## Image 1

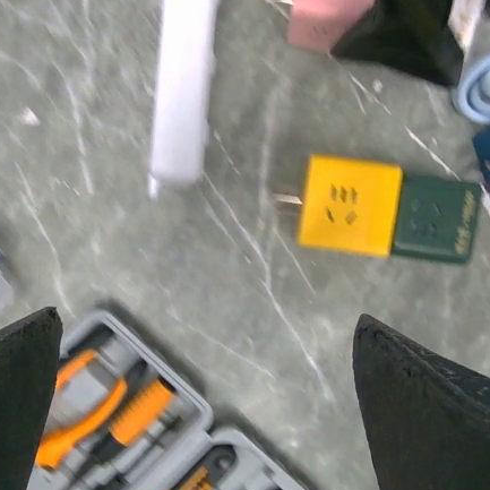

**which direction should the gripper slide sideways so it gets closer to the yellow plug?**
right

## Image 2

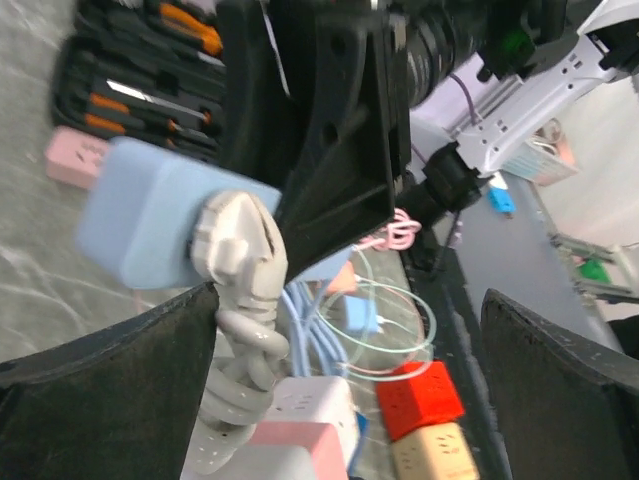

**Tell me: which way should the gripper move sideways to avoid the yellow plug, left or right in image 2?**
left

